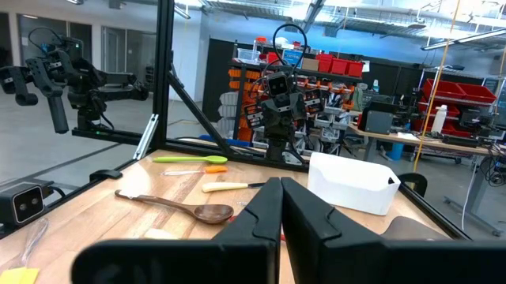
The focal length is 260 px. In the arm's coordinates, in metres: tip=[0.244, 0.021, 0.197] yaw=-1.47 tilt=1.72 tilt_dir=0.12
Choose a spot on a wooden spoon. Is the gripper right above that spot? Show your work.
Wooden spoon: pixel (178, 207)
Going straight down, the gripper lands: below the picture
Error right in the picture ≈ -0.127 m
Error up in the picture ≈ 0.330 m
Picture right, in the arm's axes = (cos(yaw), sin(yaw)) = (cos(-1.47), sin(-1.47)) = (0.101, -0.995)
Picture up, in the arm's axes = (-sin(yaw), cos(yaw)) = (0.995, 0.101)
Move = error right * picture right + error up * picture up = -0.127 * (0.101, -0.995) + 0.330 * (0.995, 0.101) = (0.316, 0.160) m
New position = tip + move = (0.244, 0.021) + (0.316, 0.160) = (0.560, 0.181) m
Distance to move = sqrt(0.316^2 + 0.160^2) = 0.354 m
Lined up (within 0.02 m)? 0.354 >= 0.02, so no
